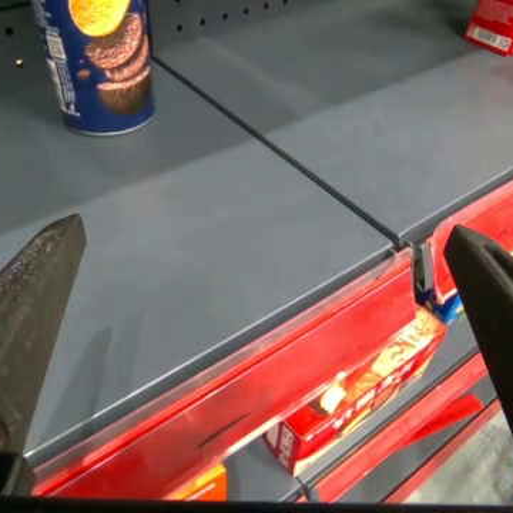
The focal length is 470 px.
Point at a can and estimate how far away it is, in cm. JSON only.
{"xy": [93, 29], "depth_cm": 27.4}
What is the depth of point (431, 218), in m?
0.264
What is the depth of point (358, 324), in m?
0.233
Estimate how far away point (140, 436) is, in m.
0.178
